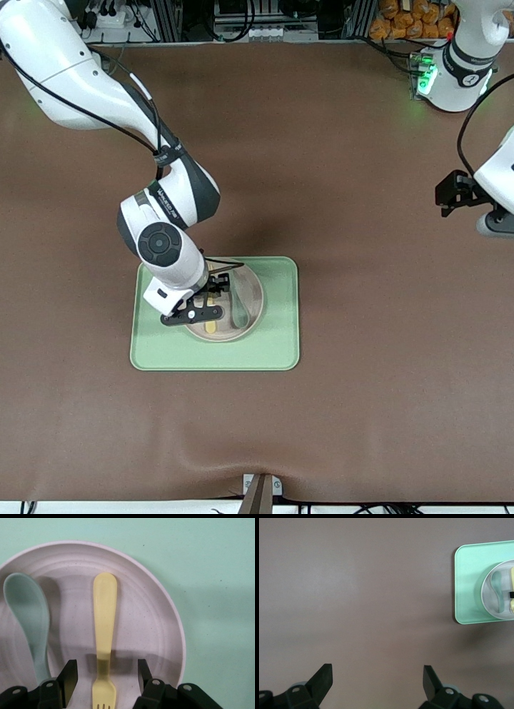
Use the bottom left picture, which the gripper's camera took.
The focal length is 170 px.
| left or right the spoon at 29,619 | left |
| left or right the plate at 151,622 | right |
| distance from fingertips to the fork at 104,614 (cm) | 5 |
